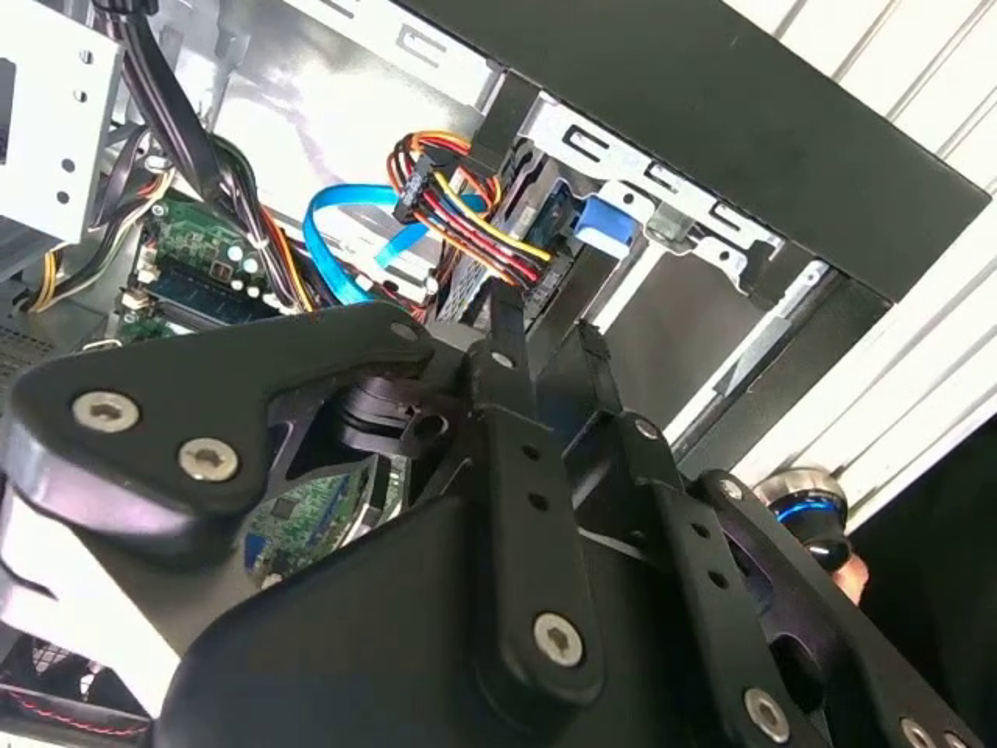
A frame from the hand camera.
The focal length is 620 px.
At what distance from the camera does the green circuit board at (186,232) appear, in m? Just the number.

0.328

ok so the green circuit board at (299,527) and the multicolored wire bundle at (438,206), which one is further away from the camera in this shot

green circuit board

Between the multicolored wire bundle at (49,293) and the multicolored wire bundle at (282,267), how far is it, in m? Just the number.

0.147

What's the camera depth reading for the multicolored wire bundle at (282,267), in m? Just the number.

0.279

